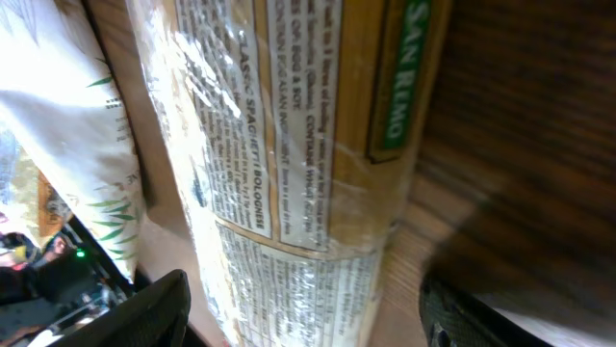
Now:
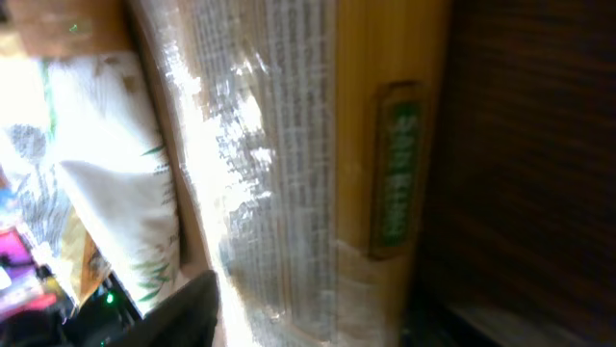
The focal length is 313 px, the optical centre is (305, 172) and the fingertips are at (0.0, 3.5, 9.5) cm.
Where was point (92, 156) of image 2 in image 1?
[29, 85]
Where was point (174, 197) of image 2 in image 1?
[130, 134]
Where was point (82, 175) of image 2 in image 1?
[22, 108]
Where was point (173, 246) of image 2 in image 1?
[134, 185]
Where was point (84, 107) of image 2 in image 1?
[10, 27]
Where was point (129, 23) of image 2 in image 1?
out of view
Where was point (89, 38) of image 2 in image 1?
out of view
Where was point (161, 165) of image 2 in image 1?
[111, 99]
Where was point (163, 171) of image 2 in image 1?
[114, 105]
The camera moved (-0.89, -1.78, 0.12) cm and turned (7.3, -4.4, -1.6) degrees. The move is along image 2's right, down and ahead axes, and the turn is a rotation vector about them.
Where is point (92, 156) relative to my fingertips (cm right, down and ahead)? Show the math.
In image 1: (29, 85)
Lens distortion: small
Without the rotation = (29, 85) rotated by (-7.3, 4.4, 1.6) degrees = (77, 124)
Disparity in y = 124 − 156 = -32 px
Pixels from centre = 124 − 172 = -48 px
Depth = (focal length × move down − pixels from centre × move ahead) / disparity = (313 × (-1.78) − (-48) × 0.12) / (-32) = (-557.14 − (-5.76)) / (-32) = -551.38 / (-32) = 17.2 cm
Right of the camera = (x − centre x) × depth / focal length = (92 − 305) × 17.2 / 313 = -11.7 cm
Down from the camera = (y − centre y) × depth / focal length = (156 − 172) × 17.2 / 313 = -0.9 cm
Offset = (right, down, depth) − fingertips = (-11.7, -0.9, 17.2) − (0.0, 3.5, 9.5) = (-11.7, -4.4, 7.7) cm
Between the fingers? no
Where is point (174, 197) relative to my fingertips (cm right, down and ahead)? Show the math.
In image 1: (130, 134)
Lens distortion: small
Without the rotation = (130, 134) rotated by (-7.3, 4.4, 1.6) degrees = (162, 170)
Disparity in y = 170 − 197 = -27 px
Pixels from centre = 170 − 172 = -2 px
Depth = (focal length × move down − pixels from centre × move ahead) / disparity = (313 × (-1.78) − (-2) × 0.12) / (-27) = (-557.14 − (-0.24)) / (-27) = -556.9 / (-27) = 20.6 cm
Right of the camera = (x − centre x) × depth / focal length = (174 − 305) × 20.6 / 313 = -8.6 cm
Down from the camera = (y − centre y) × depth / focal length = (197 − 172) × 20.6 / 313 = 1.6 cm
Offset = (right, down, depth) − fingertips = (-8.6, 1.6, 20.6) − (0.0, 3.5, 9.5) = (-8.6, -1.9, 11.1) cm
Between the fingers? no
